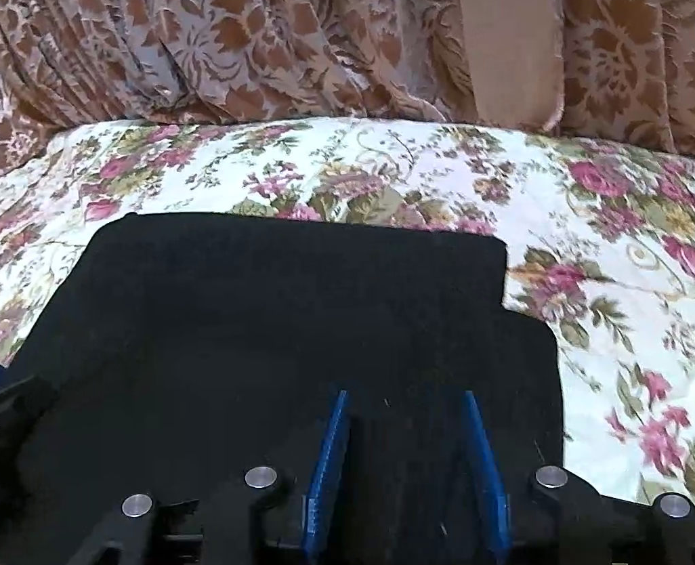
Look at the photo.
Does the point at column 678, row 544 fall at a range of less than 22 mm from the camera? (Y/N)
N
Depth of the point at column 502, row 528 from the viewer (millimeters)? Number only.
60
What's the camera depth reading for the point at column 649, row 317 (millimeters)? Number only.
220
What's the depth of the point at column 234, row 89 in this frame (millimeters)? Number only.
525
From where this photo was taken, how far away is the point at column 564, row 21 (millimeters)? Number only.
349
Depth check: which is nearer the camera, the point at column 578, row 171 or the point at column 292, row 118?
point at column 578, row 171
